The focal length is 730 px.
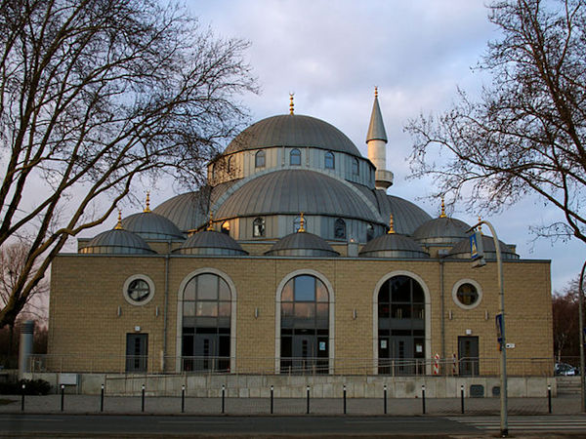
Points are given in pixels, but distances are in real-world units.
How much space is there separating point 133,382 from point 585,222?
2234cm

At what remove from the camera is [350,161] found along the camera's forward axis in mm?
54031

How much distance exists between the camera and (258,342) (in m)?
37.2

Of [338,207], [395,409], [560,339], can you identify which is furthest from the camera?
[560,339]

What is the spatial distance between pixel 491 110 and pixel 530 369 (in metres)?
23.1

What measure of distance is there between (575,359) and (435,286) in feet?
95.1

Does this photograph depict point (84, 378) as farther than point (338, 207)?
No

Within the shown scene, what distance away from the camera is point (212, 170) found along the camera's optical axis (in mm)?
21297

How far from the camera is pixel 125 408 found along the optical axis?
84.1ft

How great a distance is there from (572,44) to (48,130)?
1209cm

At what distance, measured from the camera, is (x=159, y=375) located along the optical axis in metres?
33.1

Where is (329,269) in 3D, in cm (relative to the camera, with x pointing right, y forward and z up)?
(191, 3828, -263)

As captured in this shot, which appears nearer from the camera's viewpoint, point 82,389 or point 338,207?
point 82,389

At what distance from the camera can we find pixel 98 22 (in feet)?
53.4

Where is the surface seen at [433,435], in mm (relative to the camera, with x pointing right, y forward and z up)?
(3371, 17641, -5204)

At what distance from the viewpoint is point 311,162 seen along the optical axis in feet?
172

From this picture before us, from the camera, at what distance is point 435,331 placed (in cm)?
3806

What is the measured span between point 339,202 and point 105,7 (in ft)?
104

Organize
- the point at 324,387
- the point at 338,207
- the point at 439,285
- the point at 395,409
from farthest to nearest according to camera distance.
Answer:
the point at 338,207 → the point at 439,285 → the point at 324,387 → the point at 395,409

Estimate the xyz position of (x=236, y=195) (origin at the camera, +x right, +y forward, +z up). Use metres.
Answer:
(-3.67, 47.97, 1.57)

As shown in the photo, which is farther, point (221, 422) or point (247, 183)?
point (247, 183)

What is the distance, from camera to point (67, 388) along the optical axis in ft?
109

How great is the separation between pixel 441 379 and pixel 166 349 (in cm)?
1357
